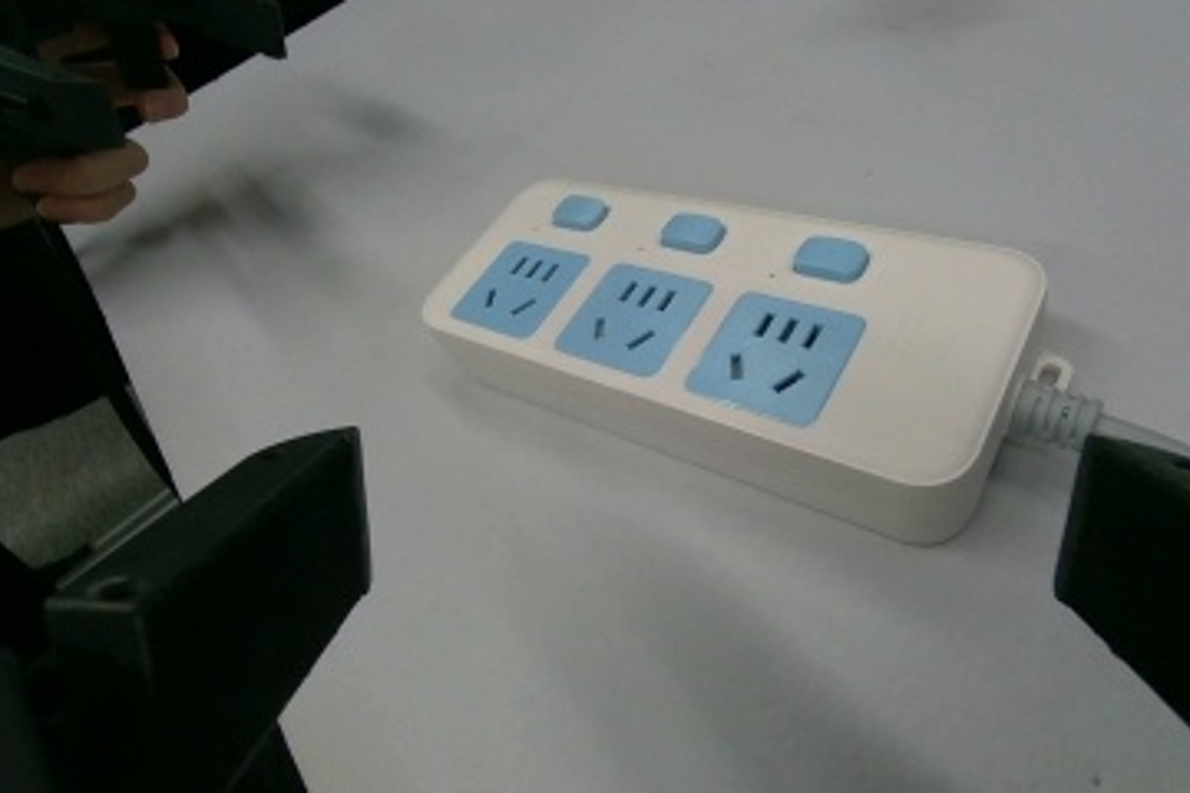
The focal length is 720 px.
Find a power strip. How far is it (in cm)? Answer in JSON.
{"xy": [745, 338], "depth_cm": 17.7}
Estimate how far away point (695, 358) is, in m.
0.178
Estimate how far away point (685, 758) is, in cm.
15.2
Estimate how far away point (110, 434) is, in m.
1.465
